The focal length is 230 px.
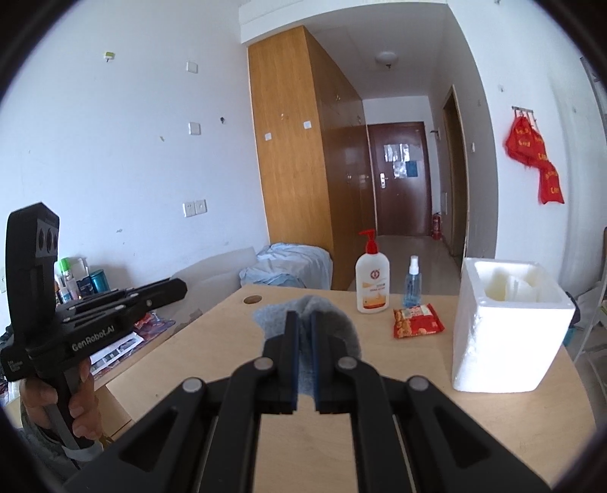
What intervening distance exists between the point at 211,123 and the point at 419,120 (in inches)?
135.49

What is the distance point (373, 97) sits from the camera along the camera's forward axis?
3184 mm

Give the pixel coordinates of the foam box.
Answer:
(505,322)

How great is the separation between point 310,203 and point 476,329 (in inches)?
65.15

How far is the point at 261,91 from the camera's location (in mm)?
1602

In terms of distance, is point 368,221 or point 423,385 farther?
point 368,221

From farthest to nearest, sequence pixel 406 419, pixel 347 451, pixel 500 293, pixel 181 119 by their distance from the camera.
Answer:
pixel 181 119
pixel 500 293
pixel 347 451
pixel 406 419

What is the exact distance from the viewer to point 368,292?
0.51 meters

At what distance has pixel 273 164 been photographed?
179.6 centimetres

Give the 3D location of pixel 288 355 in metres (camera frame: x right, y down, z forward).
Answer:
(-0.006, 0.038, 0.086)

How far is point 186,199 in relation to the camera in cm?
122.7

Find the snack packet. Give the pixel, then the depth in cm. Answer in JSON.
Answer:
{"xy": [417, 321], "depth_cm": 43.1}

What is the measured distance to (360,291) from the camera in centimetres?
51.9

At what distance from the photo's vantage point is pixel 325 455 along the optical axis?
0.22 meters

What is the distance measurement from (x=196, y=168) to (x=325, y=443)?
4.890 feet

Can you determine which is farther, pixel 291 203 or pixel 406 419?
pixel 291 203

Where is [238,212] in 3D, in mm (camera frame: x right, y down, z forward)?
(-490, -337, 1667)

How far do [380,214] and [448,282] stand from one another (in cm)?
214.3

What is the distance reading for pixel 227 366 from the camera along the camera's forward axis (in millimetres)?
405
